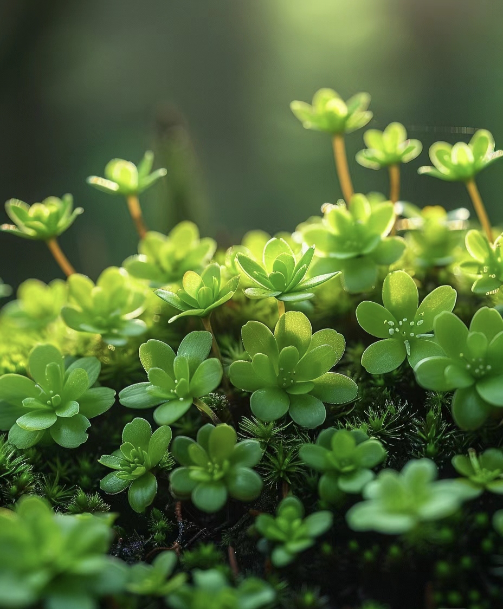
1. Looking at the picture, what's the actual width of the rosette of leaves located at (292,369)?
To grasp the rosette of leaves located at (292,369), the gripper must open about 0.6 inches.
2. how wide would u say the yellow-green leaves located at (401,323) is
To fit around the yellow-green leaves located at (401,323), the fingers should spread 0.6 inches.
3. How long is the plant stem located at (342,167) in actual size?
Measured end to end, the plant stem located at (342,167) is approximately 0.5 inches.
